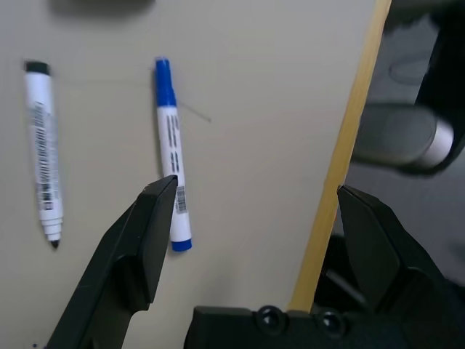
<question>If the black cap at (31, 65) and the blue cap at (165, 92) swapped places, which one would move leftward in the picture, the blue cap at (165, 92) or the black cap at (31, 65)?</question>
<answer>The blue cap.</answer>
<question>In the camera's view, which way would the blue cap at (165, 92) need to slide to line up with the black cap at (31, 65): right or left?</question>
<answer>Left.</answer>
